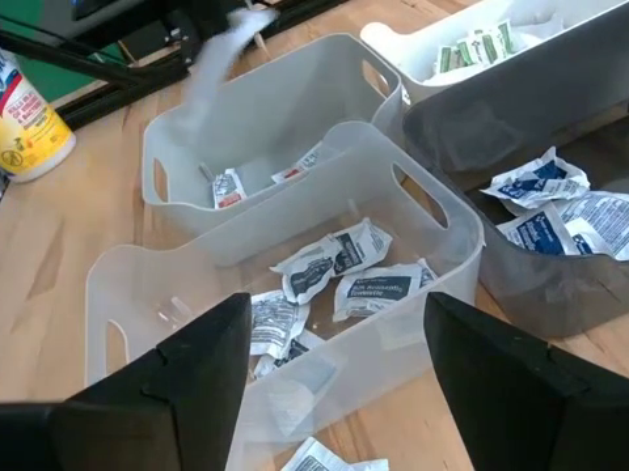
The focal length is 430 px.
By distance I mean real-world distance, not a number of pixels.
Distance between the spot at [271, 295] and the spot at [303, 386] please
About 0.092 m.
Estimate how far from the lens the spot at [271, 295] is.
About 0.269 m.
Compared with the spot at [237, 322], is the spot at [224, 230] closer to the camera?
No.
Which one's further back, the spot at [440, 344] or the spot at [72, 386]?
The spot at [72, 386].
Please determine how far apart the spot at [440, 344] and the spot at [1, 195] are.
About 0.666 m.
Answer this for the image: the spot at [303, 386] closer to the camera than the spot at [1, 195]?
Yes.
